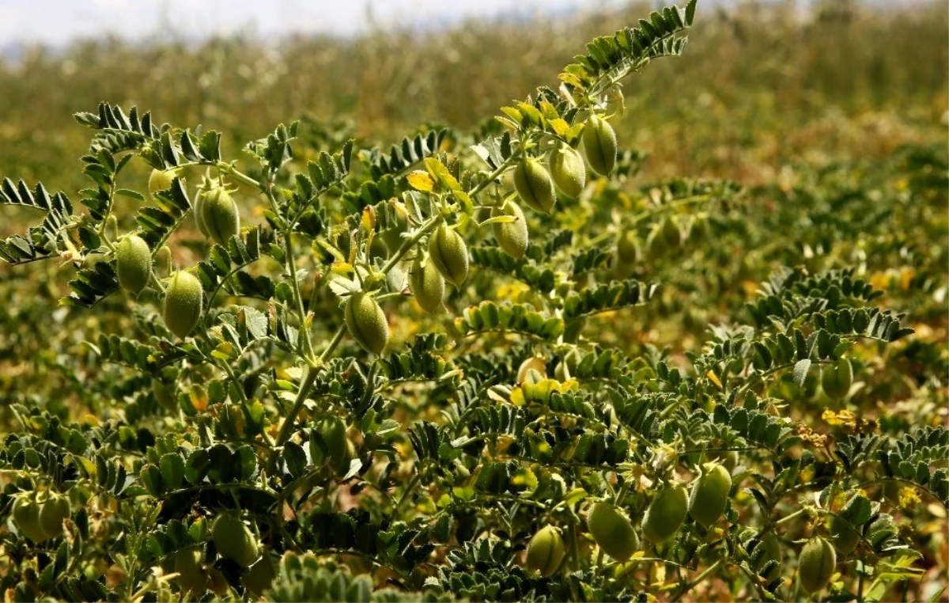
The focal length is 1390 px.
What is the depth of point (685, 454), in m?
0.516
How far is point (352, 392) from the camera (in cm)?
54.2
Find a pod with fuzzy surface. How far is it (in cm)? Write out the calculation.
Position in the image: (367, 322)
Edges: (355, 293), (379, 353)
Size in the image = sqrt((379 - 355)**2 + (353 - 293)**2) = 65 px
Actual size ~ 2.3 cm
Depth = focal length * actual size / size in the image = 1390 * 2.3 / 65 = 49.2 cm
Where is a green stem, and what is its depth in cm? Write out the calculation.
Position in the image: (305, 389)
Edges: (274, 457), (343, 324)
Size in the image = sqrt((343 - 274)**2 + (457 - 324)**2) = 150 px
Actual size ~ 5.6 cm
Depth = focal length * actual size / size in the image = 1390 * 5.6 / 150 = 51.9 cm
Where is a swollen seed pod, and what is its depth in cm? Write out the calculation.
Position in the image: (183, 303)
Edges: (179, 338), (186, 272)
Size in the image = sqrt((186 - 179)**2 + (338 - 272)**2) = 66 px
Actual size ~ 2.4 cm
Depth = focal length * actual size / size in the image = 1390 * 2.4 / 66 = 50.5 cm
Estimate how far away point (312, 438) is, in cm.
52.5
